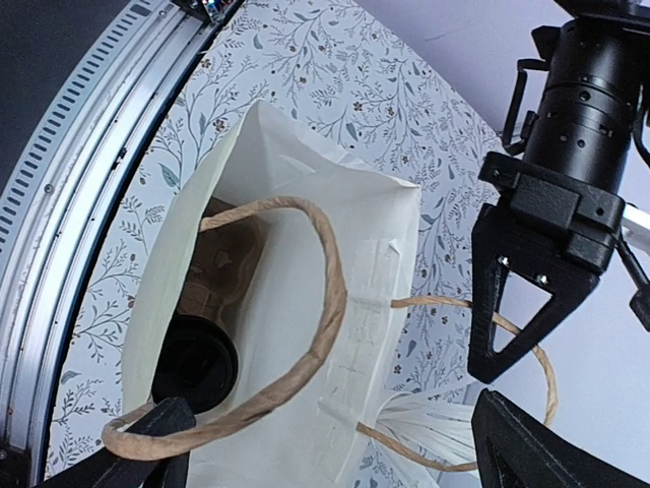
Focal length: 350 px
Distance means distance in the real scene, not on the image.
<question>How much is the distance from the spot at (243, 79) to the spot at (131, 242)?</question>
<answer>About 260 millimeters.</answer>
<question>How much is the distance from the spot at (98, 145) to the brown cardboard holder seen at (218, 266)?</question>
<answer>About 202 millimeters.</answer>
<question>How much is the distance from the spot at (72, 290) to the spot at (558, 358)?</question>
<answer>About 782 millimeters.</answer>
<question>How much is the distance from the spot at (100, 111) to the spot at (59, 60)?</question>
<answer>About 96 millimeters.</answer>
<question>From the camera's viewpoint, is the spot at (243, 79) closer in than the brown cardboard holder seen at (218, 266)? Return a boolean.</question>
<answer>False</answer>
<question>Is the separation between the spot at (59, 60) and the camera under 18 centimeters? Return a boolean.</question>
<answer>False</answer>
